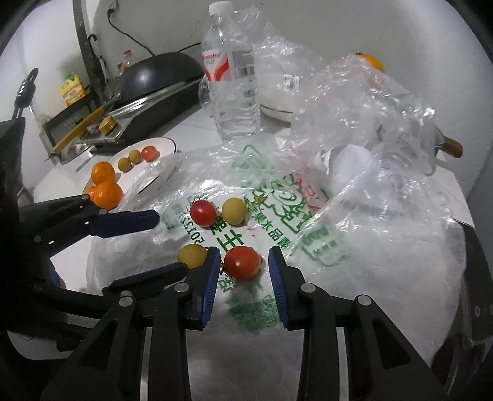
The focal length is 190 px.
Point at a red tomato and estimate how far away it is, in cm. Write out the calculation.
Location: (242, 261)
Endpoints: (242, 245), (242, 279)
Size in the image = 279 - 245 = 34 px
Actual size ≈ 2.6 cm
Depth = focal length × actual size / size in the image = 190 × 2.6 / 34 = 14.5 cm
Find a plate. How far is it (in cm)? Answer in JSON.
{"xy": [165, 145], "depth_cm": 28.1}
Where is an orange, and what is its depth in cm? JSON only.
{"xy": [103, 171], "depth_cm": 24.0}
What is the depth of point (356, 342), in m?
0.048
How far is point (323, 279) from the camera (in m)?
0.131
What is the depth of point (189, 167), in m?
0.208
